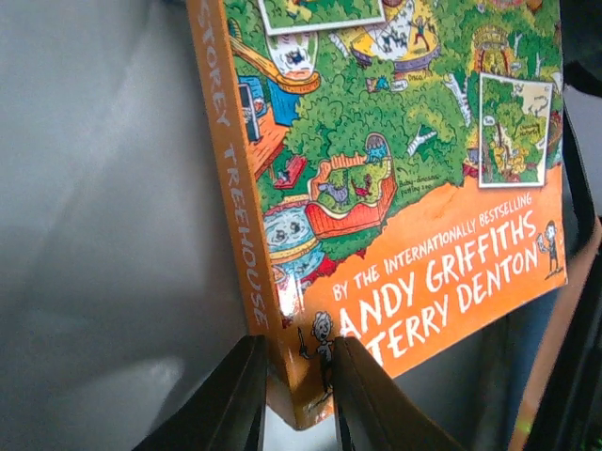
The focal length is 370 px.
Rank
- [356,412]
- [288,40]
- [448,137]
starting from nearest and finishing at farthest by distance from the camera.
1. [356,412]
2. [288,40]
3. [448,137]

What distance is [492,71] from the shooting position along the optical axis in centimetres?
13.3

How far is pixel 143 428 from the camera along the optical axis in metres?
0.095

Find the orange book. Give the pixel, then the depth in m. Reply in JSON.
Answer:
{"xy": [414, 188], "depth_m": 0.113}

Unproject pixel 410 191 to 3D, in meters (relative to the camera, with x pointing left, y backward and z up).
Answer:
(-0.035, -0.112, 0.011)

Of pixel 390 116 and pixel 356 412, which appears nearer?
pixel 356 412

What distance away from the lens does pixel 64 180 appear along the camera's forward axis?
8.8cm

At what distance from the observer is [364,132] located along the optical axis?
0.102 m

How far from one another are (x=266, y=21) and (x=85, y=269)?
74mm

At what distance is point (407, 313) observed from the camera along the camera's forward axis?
0.110 m

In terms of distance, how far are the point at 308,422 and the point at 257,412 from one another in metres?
0.015

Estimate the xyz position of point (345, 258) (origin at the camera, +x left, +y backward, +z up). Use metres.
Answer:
(-0.013, -0.098, -0.008)

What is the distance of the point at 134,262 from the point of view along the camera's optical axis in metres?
0.095

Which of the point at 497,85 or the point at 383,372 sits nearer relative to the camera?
the point at 383,372

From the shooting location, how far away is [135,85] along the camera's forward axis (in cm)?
9.7

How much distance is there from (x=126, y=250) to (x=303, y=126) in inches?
2.17

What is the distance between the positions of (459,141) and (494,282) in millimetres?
53

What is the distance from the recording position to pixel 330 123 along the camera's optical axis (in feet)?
0.314
